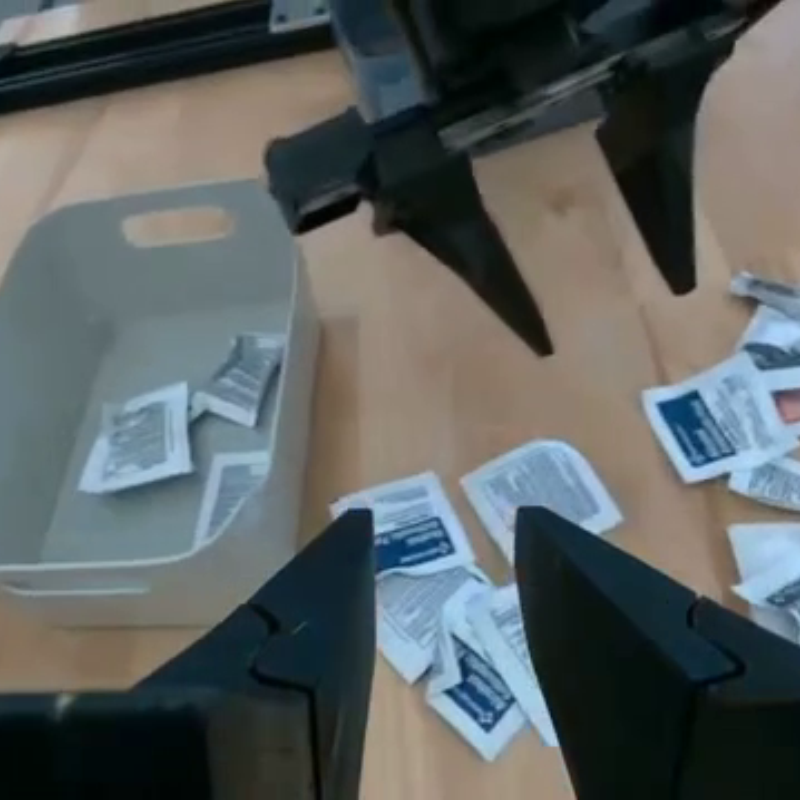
If this picture were projected onto a screen, which side would the light grey bin near [114, 319] be on for the audience in front: left or right?
Answer:
left
To approach the light grey bin near [114, 319], should a gripper at the image's centre head right or left in the picture?
Answer:
left
